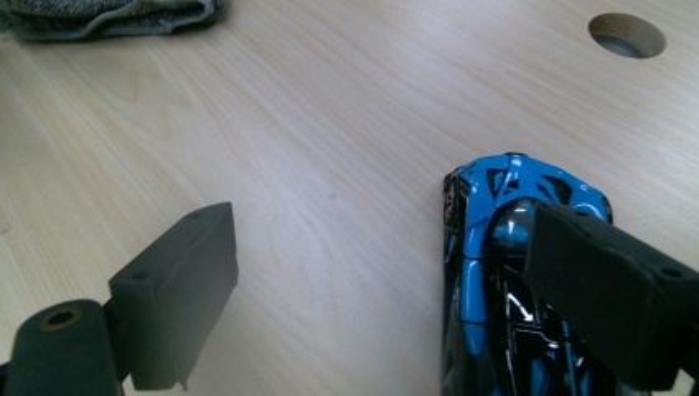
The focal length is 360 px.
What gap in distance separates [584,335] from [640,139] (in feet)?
0.588

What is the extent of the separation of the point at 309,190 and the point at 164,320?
12.5 cm

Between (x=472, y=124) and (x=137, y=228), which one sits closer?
(x=137, y=228)

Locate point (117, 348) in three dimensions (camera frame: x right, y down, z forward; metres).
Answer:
(-0.040, 0.026, 0.062)

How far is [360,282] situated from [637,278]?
11.0cm

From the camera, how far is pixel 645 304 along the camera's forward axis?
6.4 cm

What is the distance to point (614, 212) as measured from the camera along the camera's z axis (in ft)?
0.591

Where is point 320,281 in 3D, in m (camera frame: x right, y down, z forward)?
(-0.013, 0.038, 0.163)

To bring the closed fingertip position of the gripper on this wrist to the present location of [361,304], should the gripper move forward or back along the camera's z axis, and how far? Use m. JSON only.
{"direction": "forward", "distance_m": 0.045}

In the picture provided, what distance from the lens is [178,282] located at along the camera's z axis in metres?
0.069

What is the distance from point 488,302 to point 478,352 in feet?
0.059

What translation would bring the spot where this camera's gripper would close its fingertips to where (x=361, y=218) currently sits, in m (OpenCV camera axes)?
(-0.002, 0.004, 0.066)

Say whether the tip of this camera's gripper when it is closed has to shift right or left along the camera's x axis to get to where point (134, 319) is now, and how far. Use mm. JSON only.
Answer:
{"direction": "left", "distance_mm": 47}

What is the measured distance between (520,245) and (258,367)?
11.6 centimetres

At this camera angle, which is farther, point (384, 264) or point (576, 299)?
point (384, 264)

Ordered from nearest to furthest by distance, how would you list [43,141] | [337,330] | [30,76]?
[337,330] < [43,141] < [30,76]

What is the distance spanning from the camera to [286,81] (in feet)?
0.741

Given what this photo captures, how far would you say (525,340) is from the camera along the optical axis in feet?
0.397

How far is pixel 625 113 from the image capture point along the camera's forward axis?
8.34 inches

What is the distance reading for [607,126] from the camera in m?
0.207

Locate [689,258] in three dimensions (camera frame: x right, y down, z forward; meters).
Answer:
(0.161, 0.029, 0.168)

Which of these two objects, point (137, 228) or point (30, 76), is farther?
point (30, 76)

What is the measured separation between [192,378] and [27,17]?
0.847 ft

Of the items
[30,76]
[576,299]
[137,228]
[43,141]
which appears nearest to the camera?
[576,299]

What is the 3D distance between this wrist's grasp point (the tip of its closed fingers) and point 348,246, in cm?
6.1

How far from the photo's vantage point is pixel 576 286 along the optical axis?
0.266ft

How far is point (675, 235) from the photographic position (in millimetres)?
174
